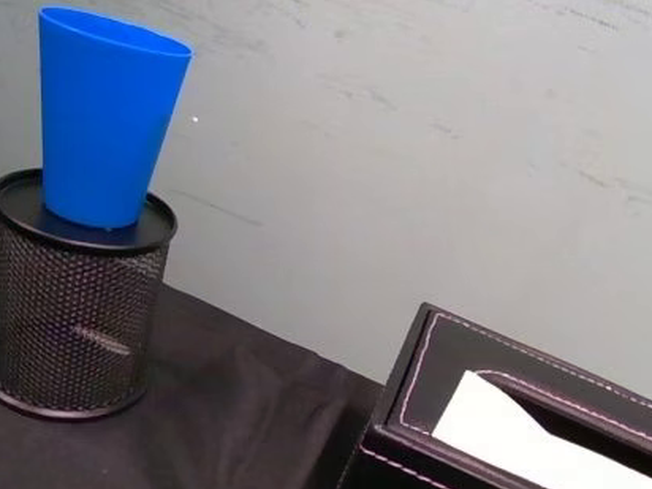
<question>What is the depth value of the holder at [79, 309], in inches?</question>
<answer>Seen from the camera, the holder at [79, 309] lies at a depth of 10.7 inches.</answer>
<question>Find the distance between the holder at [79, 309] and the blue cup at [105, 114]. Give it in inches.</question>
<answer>The distance separating the holder at [79, 309] and the blue cup at [105, 114] is roughly 3.3 inches.</answer>
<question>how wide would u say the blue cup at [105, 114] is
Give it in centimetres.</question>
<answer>The blue cup at [105, 114] measures 5.0 centimetres across.</answer>
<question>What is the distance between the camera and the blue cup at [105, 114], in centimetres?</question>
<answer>In camera coordinates, the blue cup at [105, 114] has a depth of 24.7 centimetres.</answer>
